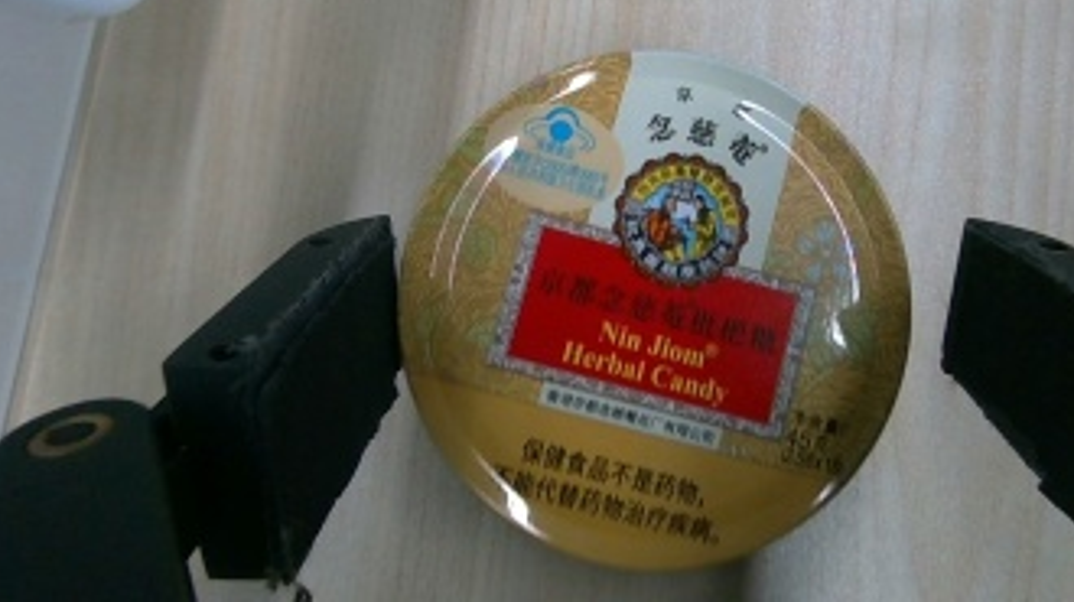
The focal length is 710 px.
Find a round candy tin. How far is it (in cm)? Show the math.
Pixel: (655, 278)
Edge pixels: (539, 539), (768, 82)
Size in the image = √((768 - 539)² + (539 - 82)²) = 511 px
Physical size ≈ 6.9 cm
Distance from the camera = focal length × physical size / size in the image = 710 × 6.9 / 511 = 9.6 cm
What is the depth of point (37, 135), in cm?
11.7
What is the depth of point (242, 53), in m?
0.122
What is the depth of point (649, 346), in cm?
9.5
